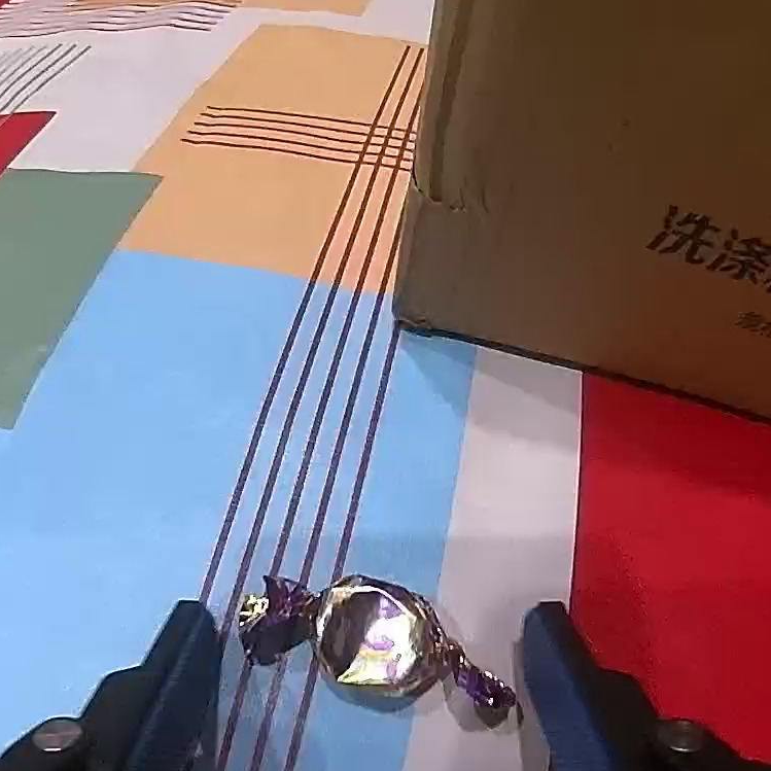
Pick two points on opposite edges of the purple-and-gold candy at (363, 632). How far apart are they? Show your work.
Actual size ≈ 4.8 cm
Endpoints: (243, 600), (471, 662)
Size in the image = sqrt((471 - 243)^2 + (662 - 600)^2) = 236 px
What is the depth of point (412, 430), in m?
0.15
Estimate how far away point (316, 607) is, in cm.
12.0
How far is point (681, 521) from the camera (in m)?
0.15
